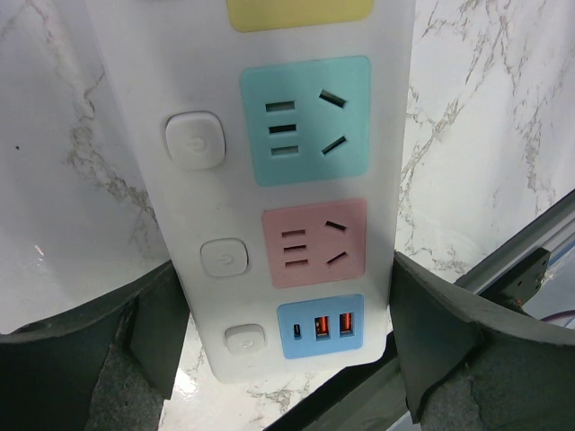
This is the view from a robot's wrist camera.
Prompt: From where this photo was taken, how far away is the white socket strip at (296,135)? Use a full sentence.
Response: In camera coordinates, the white socket strip at (296,135) has a depth of 9.7 cm.

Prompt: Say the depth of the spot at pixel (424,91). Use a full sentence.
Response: In this image, the depth of the spot at pixel (424,91) is roughly 18.0 cm.

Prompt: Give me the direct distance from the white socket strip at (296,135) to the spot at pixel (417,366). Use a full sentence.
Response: Between the white socket strip at (296,135) and the spot at pixel (417,366), the distance is 8.2 cm.

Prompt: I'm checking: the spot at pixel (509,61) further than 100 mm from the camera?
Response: Yes.

